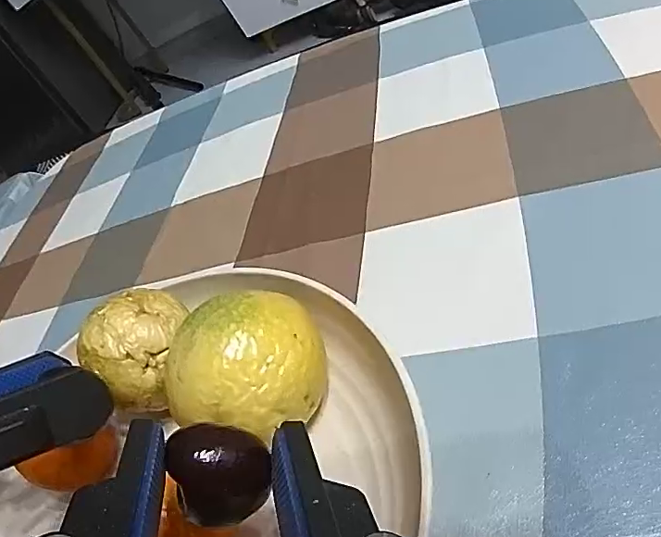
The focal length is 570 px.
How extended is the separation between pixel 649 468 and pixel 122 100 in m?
2.209

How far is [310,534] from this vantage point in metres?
0.084

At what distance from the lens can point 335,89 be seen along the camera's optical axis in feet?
1.125

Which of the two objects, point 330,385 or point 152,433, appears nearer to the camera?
point 152,433

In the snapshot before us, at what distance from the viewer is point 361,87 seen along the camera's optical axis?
330 millimetres

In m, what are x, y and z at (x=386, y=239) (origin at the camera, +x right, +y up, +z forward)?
(0.023, 0.012, 0.232)

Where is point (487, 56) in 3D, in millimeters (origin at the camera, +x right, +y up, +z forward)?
(91, 116, 293)

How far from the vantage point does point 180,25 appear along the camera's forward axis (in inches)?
81.96

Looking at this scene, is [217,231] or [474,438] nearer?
[474,438]

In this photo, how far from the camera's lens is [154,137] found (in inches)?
16.89

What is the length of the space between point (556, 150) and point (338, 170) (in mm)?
108

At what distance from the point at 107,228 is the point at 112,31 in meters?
1.975

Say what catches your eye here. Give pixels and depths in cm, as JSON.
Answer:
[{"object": "wrinkled yellow fruit", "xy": [130, 343], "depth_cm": 18.5}, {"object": "smooth yellow-green fruit", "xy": [245, 367], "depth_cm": 15.6}, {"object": "cream plate", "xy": [384, 376], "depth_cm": 15.9}]

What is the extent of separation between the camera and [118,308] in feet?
0.630

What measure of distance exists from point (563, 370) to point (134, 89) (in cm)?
217.6

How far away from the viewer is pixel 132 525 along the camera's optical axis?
0.081 m

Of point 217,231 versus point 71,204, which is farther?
point 71,204

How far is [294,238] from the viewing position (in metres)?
0.260
